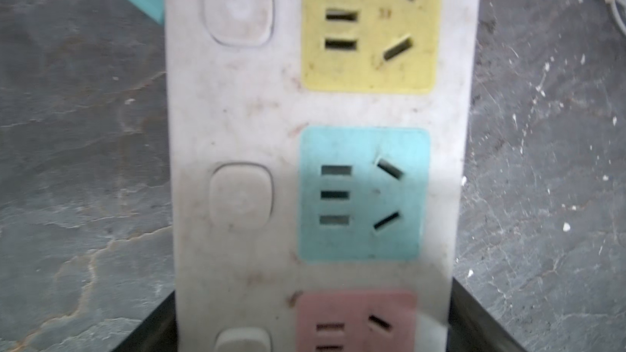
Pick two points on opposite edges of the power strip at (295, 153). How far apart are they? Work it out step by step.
True size ~ 7.5 cm
Endpoints: (171, 153), (463, 153)
Size in the image = 463 - 171 = 292 px
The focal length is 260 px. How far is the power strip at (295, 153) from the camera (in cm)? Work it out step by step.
Distance = focal length * true size / size in the image = 260 * 7.5 / 292 = 6.7 cm
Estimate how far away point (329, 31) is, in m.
0.06
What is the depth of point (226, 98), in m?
0.06
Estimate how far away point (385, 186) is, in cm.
6.7
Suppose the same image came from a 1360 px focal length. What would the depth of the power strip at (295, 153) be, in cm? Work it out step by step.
Distance = focal length * true size / size in the image = 1360 * 7.5 / 292 = 34.9 cm
